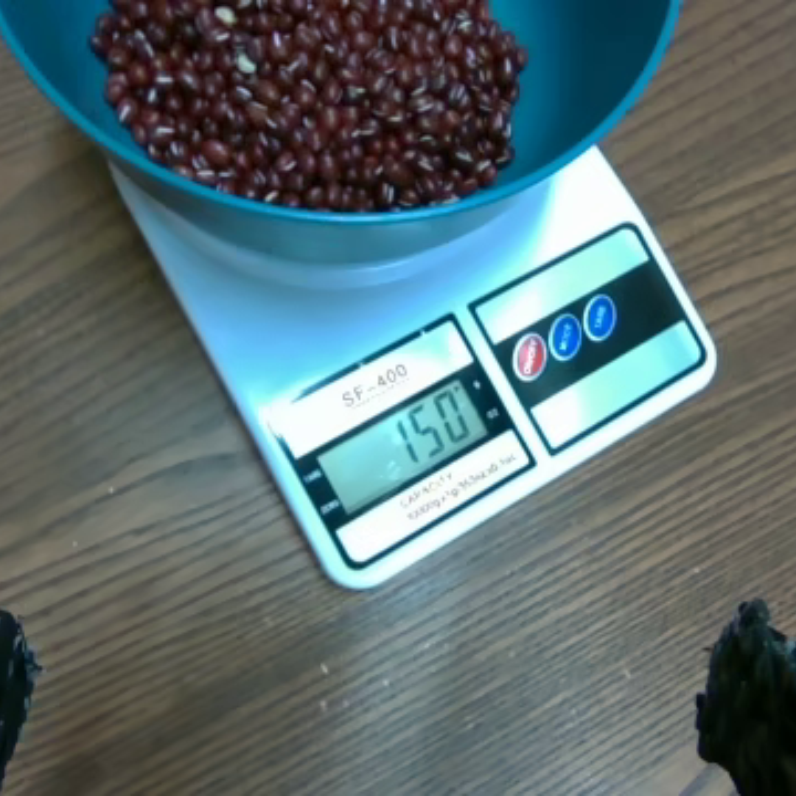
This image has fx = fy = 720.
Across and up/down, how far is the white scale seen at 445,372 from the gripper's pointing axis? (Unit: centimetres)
2.1 cm to the right; 2.0 cm down

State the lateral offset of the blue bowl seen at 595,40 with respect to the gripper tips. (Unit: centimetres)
6.1 cm to the right

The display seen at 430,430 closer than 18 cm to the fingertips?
yes

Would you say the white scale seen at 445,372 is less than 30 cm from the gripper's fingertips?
yes

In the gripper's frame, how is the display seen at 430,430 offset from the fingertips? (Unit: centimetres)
1.5 cm to the right; 3.5 cm down; 12.8 cm forward

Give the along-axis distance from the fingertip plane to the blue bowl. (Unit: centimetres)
approximately 15.6 cm

